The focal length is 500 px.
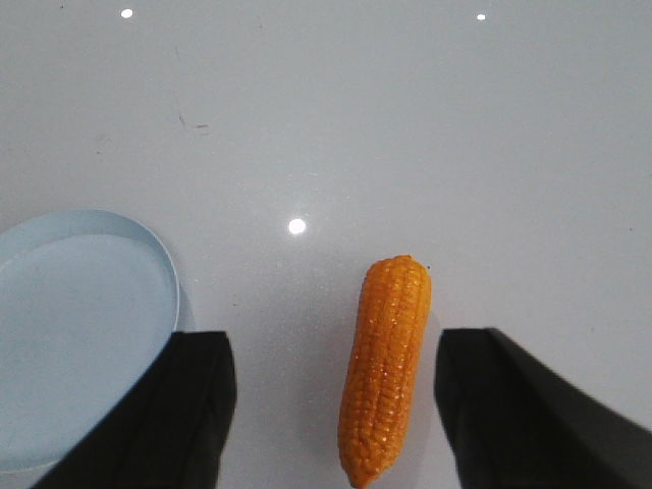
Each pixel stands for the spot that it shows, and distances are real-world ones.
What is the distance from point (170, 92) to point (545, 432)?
46.4cm

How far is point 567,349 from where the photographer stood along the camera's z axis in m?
0.323

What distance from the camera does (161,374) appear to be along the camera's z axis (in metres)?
0.096

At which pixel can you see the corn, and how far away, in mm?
(384, 366), 284 mm

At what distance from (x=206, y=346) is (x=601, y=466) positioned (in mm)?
72

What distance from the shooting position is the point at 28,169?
1.453ft

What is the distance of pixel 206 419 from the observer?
0.292ft

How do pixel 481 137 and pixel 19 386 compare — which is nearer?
pixel 19 386

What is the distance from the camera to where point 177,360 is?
0.100 metres

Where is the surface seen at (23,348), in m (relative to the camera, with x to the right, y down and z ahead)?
(-0.210, 0.082, 0.356)

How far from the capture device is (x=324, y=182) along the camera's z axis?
0.406m

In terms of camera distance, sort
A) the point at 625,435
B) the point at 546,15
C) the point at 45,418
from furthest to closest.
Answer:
the point at 546,15, the point at 45,418, the point at 625,435

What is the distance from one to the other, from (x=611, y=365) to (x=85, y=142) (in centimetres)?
44.8

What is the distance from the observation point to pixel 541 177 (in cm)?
38.9

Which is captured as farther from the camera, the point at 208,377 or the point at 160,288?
the point at 160,288

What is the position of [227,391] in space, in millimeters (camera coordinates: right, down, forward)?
(-21, 34, 109)

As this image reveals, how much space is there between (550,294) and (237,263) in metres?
0.222

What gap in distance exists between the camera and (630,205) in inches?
14.58
